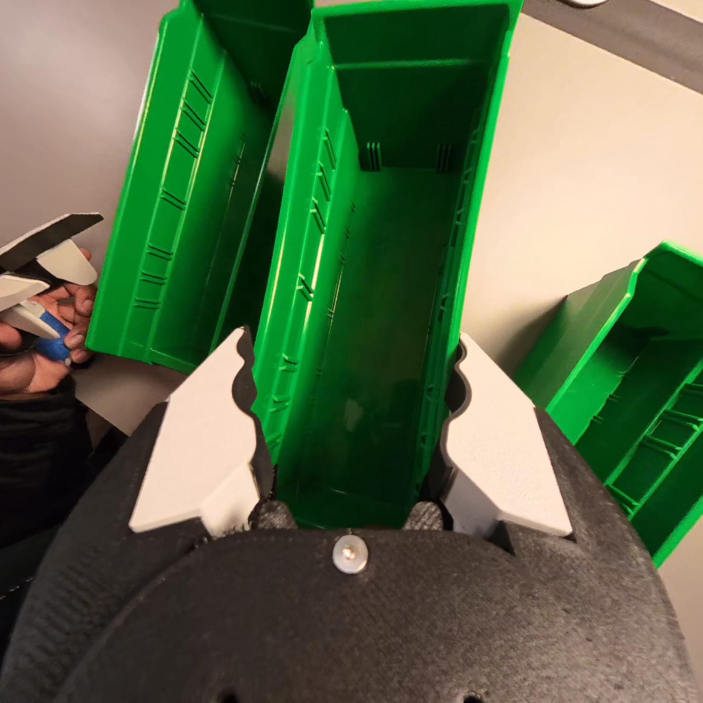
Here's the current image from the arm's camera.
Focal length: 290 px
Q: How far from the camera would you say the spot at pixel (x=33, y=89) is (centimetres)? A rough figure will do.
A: 34 centimetres
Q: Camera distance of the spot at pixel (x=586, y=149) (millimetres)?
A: 263 millimetres
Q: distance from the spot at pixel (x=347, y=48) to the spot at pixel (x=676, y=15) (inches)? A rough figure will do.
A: 12 inches
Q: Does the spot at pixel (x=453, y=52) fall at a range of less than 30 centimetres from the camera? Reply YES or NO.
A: YES
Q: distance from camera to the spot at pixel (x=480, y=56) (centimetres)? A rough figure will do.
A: 16 centimetres
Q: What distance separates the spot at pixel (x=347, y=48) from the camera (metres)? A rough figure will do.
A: 0.17 metres
